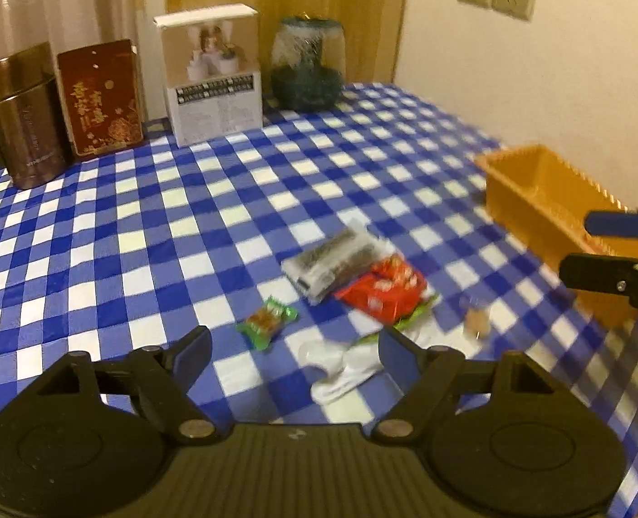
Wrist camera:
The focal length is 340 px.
**Question:** Tell me the distance between the camera and pixel (544, 390). I need it in centimeters. Answer in a sentence.
**Answer:** That's 7.1 centimeters.

**Question:** Tell me the distance between the camera and pixel (568, 304). I need it in centimeters. Answer in a sentence.
**Answer:** That's 28.1 centimeters.

**Question:** Tell me the distance between the camera and pixel (482, 342). I need it in centimeters. Answer in a sentence.
**Answer:** That's 24.8 centimeters.

**Question:** Tell me the distance between the camera and pixel (187, 68). I need it in centimeters. Answer in a sentence.
**Answer:** That's 36.0 centimeters.

